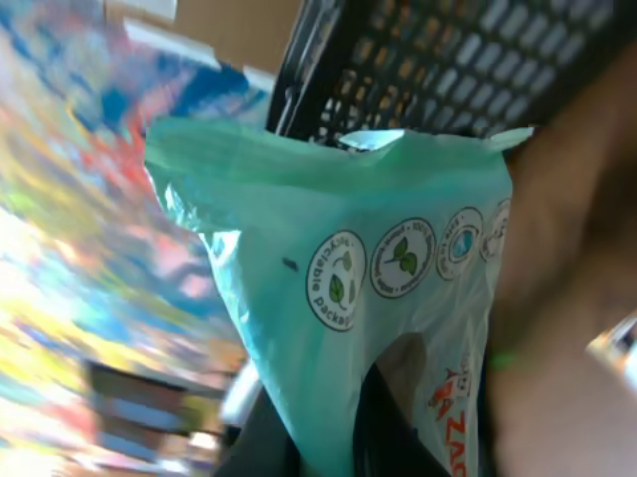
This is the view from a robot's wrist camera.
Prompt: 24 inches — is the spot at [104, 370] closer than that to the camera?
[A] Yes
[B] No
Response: B

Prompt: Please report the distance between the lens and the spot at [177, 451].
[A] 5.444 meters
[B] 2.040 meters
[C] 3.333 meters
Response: B

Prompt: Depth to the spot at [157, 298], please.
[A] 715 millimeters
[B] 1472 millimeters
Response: B

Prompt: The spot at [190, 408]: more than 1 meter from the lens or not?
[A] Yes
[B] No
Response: A

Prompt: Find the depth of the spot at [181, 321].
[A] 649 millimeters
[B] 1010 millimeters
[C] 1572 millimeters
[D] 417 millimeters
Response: C

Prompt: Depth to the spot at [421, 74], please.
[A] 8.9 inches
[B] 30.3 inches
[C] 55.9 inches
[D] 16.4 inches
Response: D

